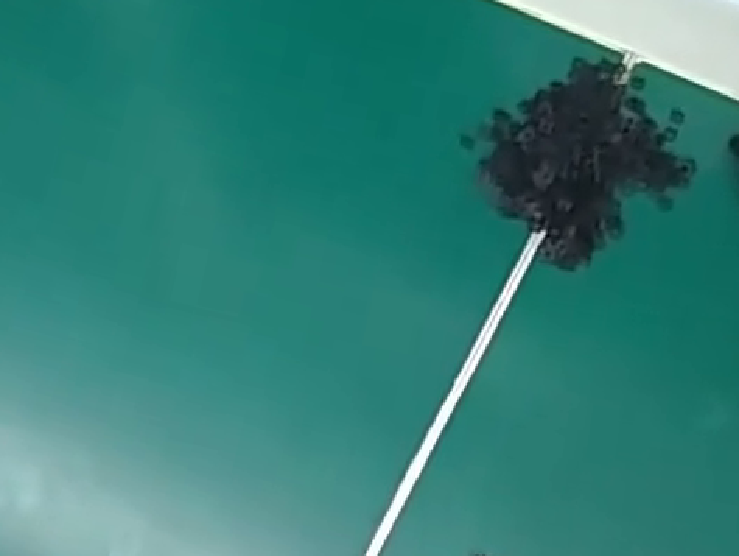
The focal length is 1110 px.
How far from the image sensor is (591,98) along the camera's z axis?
1.193ft

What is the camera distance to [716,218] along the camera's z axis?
354mm

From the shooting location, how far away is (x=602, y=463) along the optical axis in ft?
1.110

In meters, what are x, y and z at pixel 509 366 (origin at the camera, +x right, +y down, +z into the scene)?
(0.041, 0.026, 0.334)

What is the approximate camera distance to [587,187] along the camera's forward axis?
1.142 feet

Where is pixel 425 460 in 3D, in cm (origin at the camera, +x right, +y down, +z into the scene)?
(1.6, 5.1, 32.1)

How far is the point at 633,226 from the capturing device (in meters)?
0.350

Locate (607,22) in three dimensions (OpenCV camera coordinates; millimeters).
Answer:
(82, -88, 380)

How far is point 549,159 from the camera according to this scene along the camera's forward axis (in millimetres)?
349

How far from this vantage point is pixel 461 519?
1.028ft

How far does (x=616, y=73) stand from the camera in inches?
14.60

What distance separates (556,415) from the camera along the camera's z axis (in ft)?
1.096
